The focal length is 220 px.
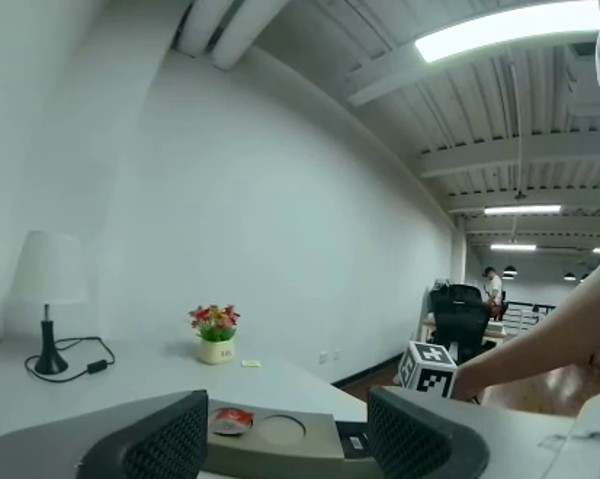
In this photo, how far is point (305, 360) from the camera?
151.0cm

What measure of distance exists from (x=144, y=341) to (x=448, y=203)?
14.803ft

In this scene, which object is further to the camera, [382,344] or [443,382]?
[382,344]

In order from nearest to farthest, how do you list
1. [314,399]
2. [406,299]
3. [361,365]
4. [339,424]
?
1. [339,424]
2. [314,399]
3. [361,365]
4. [406,299]

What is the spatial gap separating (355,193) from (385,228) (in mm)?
594

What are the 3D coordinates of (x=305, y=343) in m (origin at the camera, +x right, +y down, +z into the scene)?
(0.052, 0.775, 1.520)

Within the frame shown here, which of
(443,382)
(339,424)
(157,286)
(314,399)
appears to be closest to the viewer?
(443,382)

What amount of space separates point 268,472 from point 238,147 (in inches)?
56.73

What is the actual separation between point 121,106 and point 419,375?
1278 millimetres

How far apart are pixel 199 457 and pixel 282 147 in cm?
160.7

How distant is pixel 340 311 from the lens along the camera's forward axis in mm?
1775

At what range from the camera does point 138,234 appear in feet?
2.94

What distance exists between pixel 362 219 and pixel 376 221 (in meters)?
0.25

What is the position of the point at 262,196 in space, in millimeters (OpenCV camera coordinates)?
(-233, -272, 1364)

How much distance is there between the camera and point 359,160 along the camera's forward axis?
2.05 metres

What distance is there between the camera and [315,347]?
158.2 centimetres

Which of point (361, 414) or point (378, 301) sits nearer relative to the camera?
point (361, 414)

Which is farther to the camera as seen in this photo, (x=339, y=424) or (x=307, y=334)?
(x=307, y=334)

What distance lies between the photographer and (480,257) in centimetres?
410.4

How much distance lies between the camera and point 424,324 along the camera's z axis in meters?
1.78

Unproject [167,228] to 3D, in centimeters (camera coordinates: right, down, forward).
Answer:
(-65.6, -7.1, 99.2)

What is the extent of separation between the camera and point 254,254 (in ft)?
4.29

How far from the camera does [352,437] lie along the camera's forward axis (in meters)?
0.30
